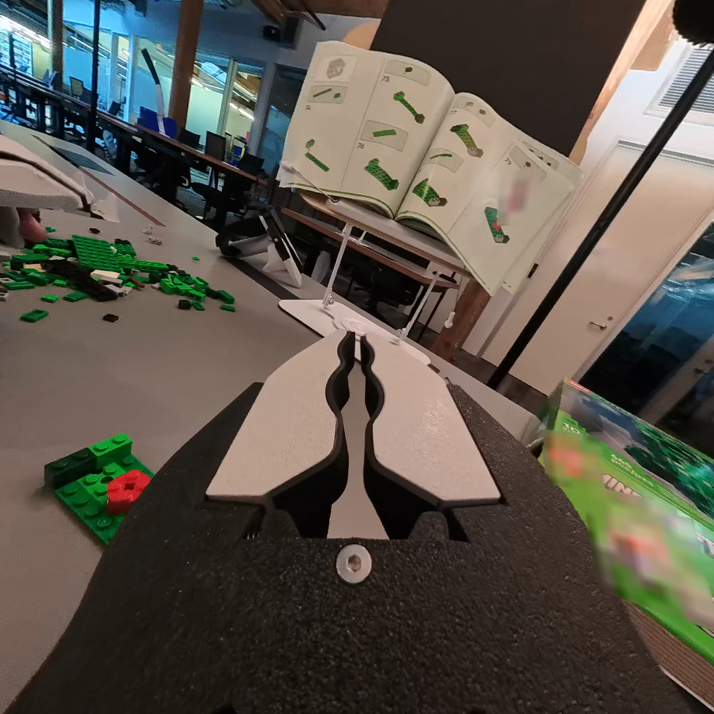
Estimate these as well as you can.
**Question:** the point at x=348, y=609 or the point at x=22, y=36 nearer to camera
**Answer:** The point at x=348, y=609.

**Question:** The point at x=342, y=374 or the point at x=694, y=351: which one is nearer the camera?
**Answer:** The point at x=342, y=374.

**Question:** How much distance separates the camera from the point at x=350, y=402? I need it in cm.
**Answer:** 29.9 cm.

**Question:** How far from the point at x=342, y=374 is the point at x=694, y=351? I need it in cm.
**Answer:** 404.4 cm.

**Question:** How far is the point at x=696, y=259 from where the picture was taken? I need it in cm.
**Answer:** 263.9 cm.

